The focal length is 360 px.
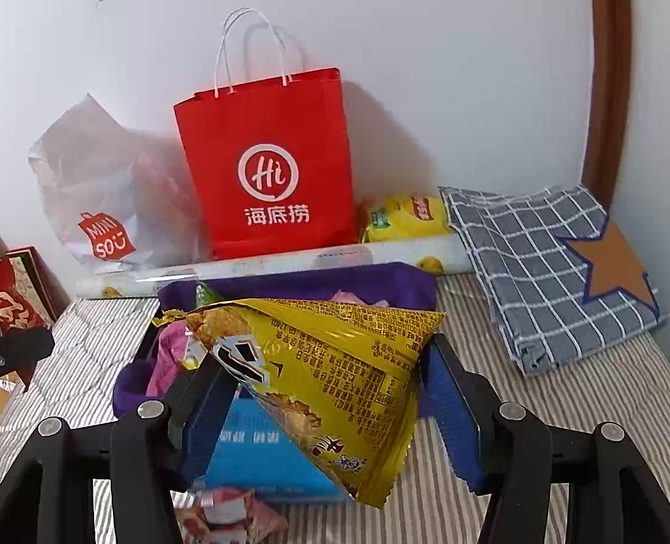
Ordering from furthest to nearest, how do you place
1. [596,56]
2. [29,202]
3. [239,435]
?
1. [29,202]
2. [596,56]
3. [239,435]

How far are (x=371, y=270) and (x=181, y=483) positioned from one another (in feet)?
1.370

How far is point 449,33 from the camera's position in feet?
1.421

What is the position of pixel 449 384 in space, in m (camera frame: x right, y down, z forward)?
(0.030, 0.030, 0.091)

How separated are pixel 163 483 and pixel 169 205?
0.527 metres

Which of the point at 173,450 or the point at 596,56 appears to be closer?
the point at 173,450

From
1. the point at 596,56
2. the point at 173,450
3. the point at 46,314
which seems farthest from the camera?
the point at 46,314

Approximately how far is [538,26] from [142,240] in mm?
708

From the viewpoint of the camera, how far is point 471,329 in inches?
16.11

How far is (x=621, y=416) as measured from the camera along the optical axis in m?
0.267

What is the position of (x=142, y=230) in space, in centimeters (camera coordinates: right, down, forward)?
(-28.7, -5.8, 48.5)

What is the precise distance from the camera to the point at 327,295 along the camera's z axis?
0.474m

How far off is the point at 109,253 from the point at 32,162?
19.8 cm

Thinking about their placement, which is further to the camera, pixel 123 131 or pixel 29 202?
pixel 29 202

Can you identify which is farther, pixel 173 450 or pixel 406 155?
pixel 406 155

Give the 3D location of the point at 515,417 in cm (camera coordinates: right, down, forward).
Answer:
(4.2, 3.5, 7.3)

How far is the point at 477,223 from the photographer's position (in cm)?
45.3

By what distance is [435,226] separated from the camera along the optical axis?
1.761 feet

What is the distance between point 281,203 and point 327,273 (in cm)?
11.7

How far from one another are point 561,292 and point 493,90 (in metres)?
0.330

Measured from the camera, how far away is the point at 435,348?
10.7 cm

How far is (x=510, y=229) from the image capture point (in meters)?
0.478

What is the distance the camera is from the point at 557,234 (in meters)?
0.463
